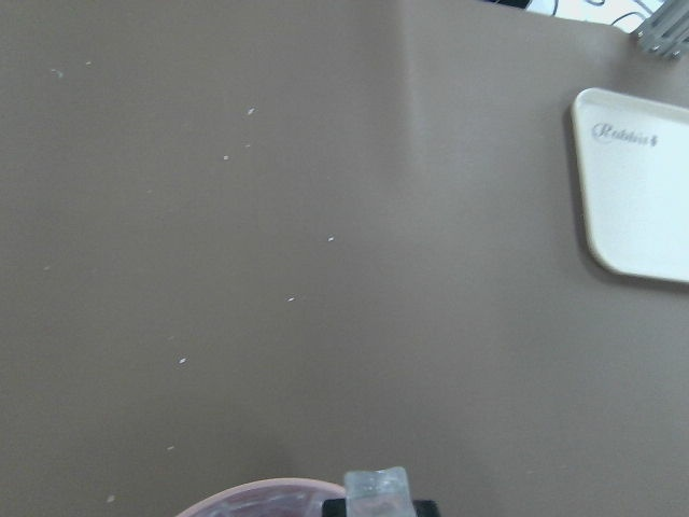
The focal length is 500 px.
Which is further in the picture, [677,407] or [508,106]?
[508,106]

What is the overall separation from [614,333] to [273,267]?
12.82 inches

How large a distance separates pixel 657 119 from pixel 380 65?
0.34m

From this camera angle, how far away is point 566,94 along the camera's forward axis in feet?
1.87

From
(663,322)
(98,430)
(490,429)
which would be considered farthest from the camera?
(663,322)

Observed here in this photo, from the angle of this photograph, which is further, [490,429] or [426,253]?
[426,253]

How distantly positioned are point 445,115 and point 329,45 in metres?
0.14

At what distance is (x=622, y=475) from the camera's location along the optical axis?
42.6cm

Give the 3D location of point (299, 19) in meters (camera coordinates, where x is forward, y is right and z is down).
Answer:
(0.516, -0.047, -0.249)

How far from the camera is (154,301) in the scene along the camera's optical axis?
38.4 centimetres

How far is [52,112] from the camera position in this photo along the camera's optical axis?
0.42 meters

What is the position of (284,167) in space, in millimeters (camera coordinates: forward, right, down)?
(452, -54, -85)

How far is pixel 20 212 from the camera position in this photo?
0.38 metres

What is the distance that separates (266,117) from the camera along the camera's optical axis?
1.529 feet

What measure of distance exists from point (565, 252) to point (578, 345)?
0.09 meters

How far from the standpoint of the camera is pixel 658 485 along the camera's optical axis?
0.43 metres

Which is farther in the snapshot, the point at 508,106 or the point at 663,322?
the point at 508,106

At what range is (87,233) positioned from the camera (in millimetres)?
390

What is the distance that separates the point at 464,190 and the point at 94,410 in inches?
14.49

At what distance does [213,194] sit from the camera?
0.43 metres

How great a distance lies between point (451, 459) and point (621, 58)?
0.53 meters

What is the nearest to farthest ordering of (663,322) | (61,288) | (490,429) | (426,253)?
(61,288)
(490,429)
(426,253)
(663,322)

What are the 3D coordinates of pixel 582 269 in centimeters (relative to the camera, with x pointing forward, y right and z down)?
(49.1, 23.3, 0.8)
